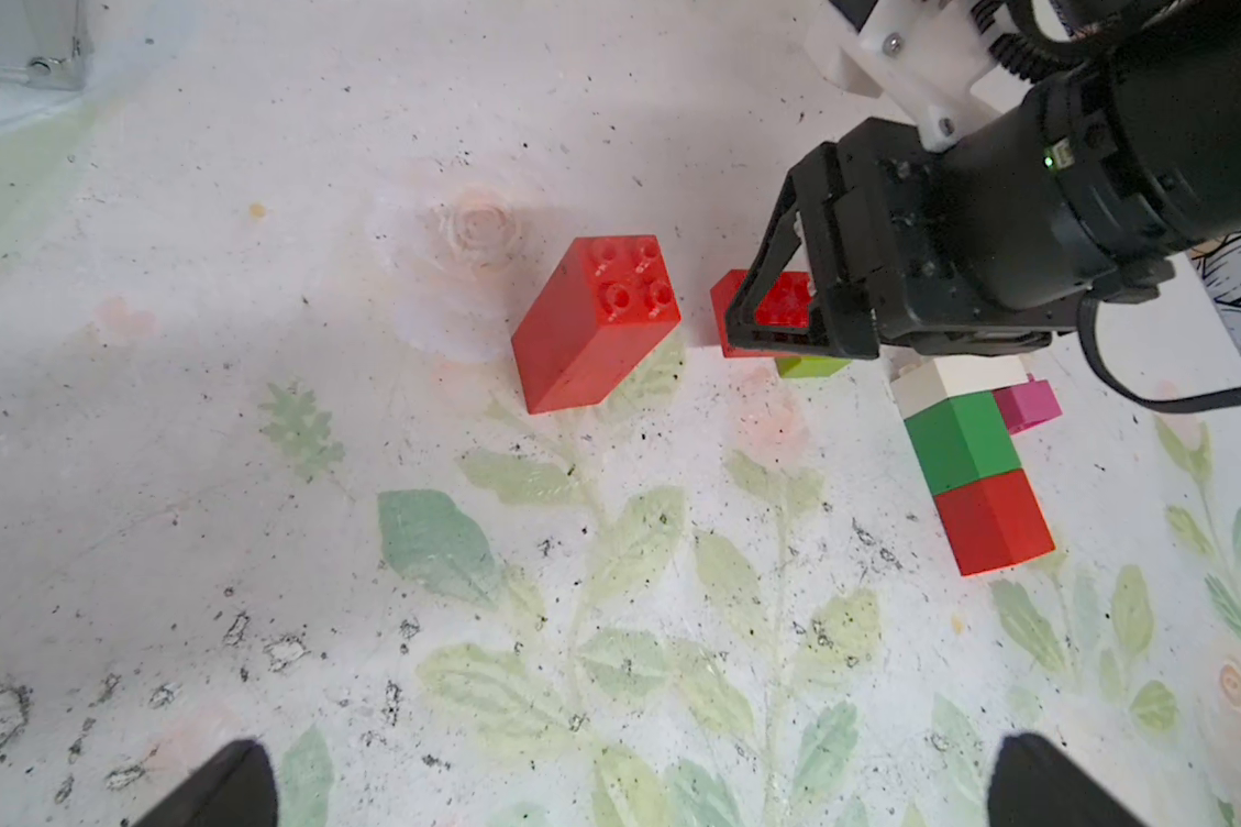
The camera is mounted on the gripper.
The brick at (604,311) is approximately 4.2 cm in width.
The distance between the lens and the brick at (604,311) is 23.9 cm.
